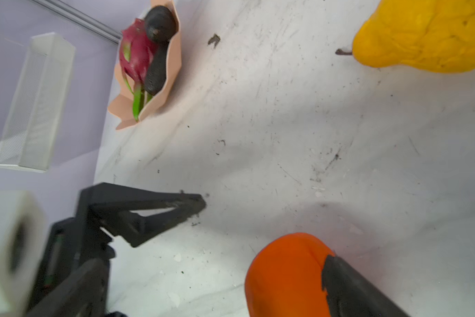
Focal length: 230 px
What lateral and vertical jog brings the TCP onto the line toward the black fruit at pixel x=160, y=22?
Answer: left 83 mm / up 77 mm
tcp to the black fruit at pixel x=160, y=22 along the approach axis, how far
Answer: about 348 mm
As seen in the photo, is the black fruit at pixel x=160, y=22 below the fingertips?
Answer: no
